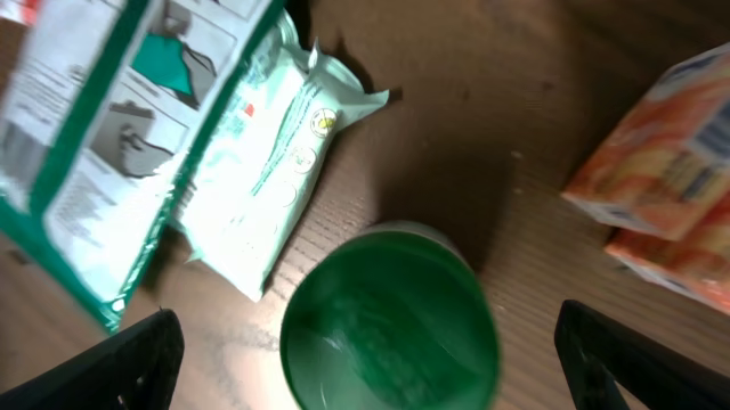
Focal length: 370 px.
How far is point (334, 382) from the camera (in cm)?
10.9
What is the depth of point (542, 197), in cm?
17.8
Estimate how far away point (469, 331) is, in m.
0.104
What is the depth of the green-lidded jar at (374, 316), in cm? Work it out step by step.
Physical span ≈ 6.0 cm
Endpoints: (285, 316), (491, 316)
Span in pixels = 491 - 285 = 206 px
Distance from the camera = focal length · physical span / span in pixels = 370 · 6.0 / 206 = 10.8 cm
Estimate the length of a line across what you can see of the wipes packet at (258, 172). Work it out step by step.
Physical span ≈ 12.3 cm
Endpoints: (203, 259), (332, 58)
Span in pixels = √((332 - 203)² + (259 - 58)²) = 239 px
